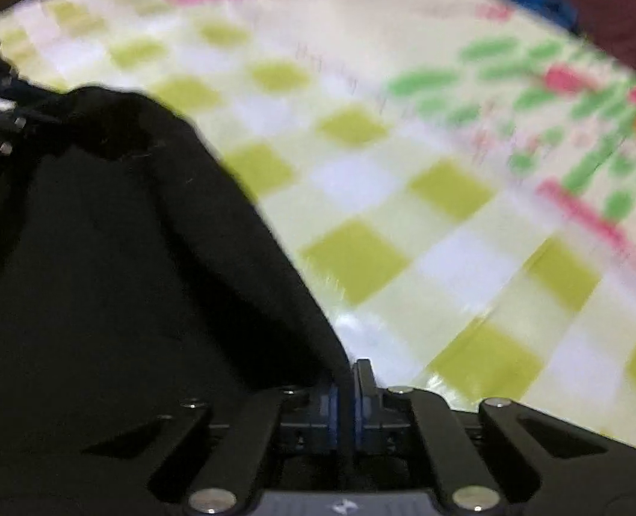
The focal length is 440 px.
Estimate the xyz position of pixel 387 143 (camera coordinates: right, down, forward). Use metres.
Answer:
(0.061, -0.101, 0.387)

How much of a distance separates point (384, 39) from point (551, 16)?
1086 millimetres

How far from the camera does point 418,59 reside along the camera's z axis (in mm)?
529

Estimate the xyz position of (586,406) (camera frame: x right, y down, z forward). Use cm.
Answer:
(16.8, 9.4, 23.6)

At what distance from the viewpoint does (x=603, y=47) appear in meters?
1.374

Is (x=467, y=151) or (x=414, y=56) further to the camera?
(x=414, y=56)

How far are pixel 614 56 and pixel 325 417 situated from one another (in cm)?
190.0

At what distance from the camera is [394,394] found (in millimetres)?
96

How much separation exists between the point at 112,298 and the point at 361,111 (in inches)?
11.75

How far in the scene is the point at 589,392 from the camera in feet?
0.797

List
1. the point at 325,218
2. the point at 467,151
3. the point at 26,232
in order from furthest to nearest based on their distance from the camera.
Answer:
the point at 467,151
the point at 325,218
the point at 26,232

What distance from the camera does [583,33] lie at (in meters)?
1.381

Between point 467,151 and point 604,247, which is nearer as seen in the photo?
point 604,247

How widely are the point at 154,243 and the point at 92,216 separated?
0.047 meters

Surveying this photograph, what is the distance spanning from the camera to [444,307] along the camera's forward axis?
0.274m

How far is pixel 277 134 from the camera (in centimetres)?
37.7

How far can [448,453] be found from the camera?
6.8cm
